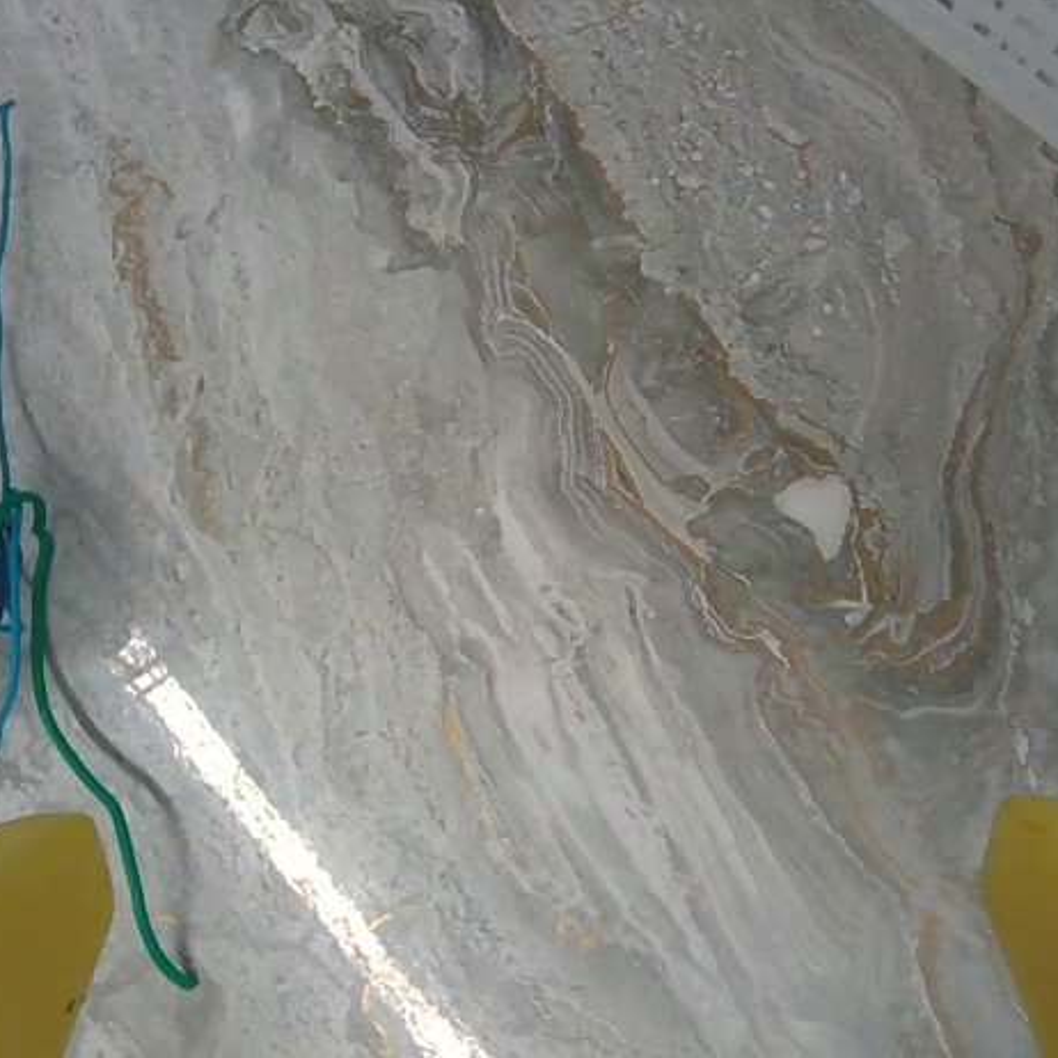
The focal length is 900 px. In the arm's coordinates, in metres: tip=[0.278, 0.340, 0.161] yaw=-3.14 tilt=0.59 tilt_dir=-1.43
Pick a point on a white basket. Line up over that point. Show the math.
White basket: pixel (1045, 44)
Spot straight below the gripper: (595, 722)
Error right in the image ~ 0.103 m
Error up in the image ~ 0.146 m
Image right, in the arm's axes = (cos(yaw), sin(yaw)) = (cos(-3.14), sin(-3.14)) = (-1.000, -0.002)
Image up, in the arm's axes = (-sin(yaw), cos(yaw)) = (0.002, -1.000)
Move = error right * image right + error up * image up = 0.103 * (-1.000, -0.002) + 0.146 * (0.002, -1.000) = (-0.103, -0.146) m
New position = tip + move = (0.278, 0.340) + (-0.103, -0.146) = (0.175, 0.194) m
Length of the move = sqrt((-0.103)**2 + (-0.146)**2) = 0.179 m
Already lined up (within 0.02 m)? 0.179 >= 0.02, so no
